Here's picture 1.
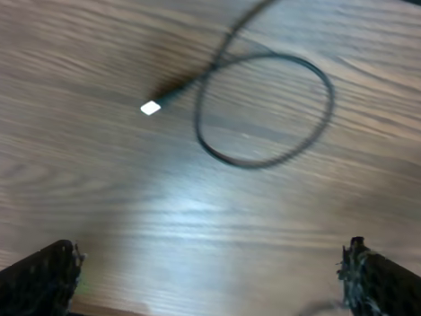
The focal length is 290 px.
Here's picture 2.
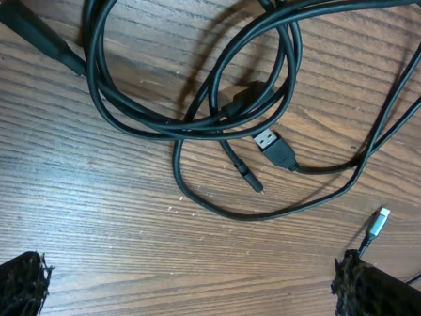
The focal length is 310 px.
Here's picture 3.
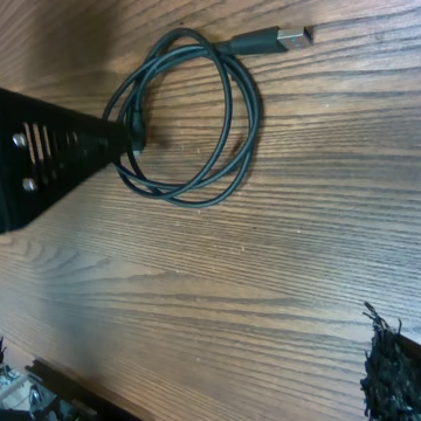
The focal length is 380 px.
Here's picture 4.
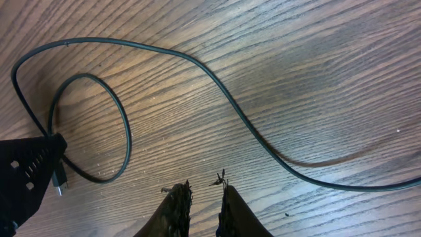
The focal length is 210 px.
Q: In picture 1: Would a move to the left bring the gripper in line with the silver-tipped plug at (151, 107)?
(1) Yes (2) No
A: 1
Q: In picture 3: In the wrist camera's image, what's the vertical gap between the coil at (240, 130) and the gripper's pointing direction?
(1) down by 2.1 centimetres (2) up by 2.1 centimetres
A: 2
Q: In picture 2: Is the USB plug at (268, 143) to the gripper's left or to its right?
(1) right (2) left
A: 1
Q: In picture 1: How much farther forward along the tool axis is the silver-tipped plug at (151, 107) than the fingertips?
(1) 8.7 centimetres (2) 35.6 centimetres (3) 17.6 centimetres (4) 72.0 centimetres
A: 3
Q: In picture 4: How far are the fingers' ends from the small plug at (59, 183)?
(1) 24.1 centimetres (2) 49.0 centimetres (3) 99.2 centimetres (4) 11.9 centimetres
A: 1
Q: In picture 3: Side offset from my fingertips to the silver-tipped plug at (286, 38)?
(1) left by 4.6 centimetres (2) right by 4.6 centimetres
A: 2
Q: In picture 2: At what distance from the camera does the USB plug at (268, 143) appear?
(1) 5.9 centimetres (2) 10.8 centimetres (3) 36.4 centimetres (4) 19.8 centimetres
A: 4
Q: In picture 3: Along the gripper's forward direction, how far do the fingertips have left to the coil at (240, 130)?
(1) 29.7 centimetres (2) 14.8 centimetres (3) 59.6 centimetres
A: 2
